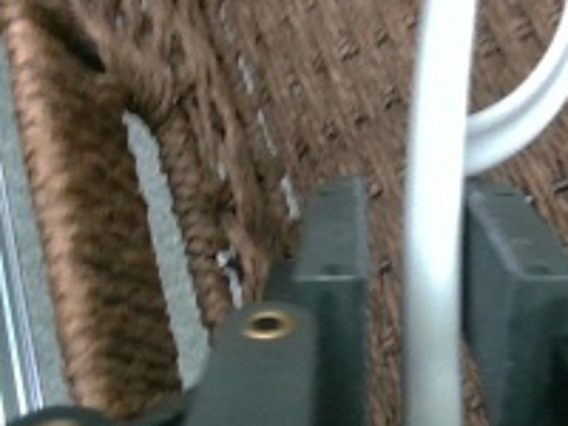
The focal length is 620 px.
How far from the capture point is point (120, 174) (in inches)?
4.93

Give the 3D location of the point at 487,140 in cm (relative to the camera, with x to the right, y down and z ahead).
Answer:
(3.9, -1.4, 11.3)

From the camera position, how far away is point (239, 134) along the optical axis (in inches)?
7.05

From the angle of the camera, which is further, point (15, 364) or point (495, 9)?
point (15, 364)

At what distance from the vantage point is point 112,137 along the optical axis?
0.420ft

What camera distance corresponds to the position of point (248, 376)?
6.2 cm

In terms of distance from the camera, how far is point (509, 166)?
0.612 ft

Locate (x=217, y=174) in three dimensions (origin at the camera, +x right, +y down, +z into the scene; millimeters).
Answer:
(-17, -10, 166)

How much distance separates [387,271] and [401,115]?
2.09 inches

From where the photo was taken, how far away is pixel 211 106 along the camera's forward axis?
17.5 cm

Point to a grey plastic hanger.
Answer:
(441, 129)

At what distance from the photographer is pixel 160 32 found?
0.172 metres

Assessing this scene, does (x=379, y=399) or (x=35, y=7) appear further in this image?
(x=379, y=399)

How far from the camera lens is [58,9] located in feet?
0.423

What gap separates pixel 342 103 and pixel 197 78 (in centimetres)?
5.8

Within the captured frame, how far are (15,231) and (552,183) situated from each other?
1098 mm

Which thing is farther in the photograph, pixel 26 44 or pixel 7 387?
pixel 7 387

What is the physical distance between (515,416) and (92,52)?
0.110m
